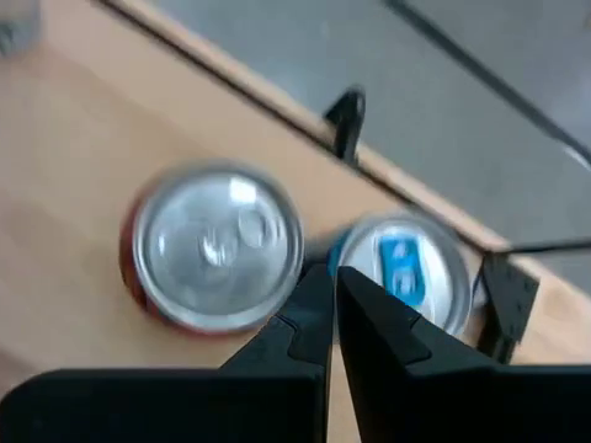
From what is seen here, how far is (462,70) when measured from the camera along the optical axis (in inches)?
57.10

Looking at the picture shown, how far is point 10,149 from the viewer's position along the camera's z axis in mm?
225

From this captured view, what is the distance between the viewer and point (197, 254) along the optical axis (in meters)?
0.126

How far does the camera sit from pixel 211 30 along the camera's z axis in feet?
3.910

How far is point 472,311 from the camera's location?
13.17 inches

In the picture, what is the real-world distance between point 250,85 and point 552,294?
0.335 meters

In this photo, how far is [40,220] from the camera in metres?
0.224

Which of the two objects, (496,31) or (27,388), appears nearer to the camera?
(27,388)

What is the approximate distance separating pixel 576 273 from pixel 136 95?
1698mm

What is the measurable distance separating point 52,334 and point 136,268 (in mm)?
136

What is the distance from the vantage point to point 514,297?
333mm

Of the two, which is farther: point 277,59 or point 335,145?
point 277,59

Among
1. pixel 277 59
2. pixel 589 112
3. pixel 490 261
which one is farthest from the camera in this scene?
pixel 589 112

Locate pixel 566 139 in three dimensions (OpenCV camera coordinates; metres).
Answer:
(1.085, -0.327, 1.556)

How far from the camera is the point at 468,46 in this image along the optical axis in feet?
4.885

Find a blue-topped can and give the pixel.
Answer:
[408, 273]

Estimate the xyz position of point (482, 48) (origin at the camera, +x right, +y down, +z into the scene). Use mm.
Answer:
(720, -667, 1509)

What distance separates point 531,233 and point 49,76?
1553mm
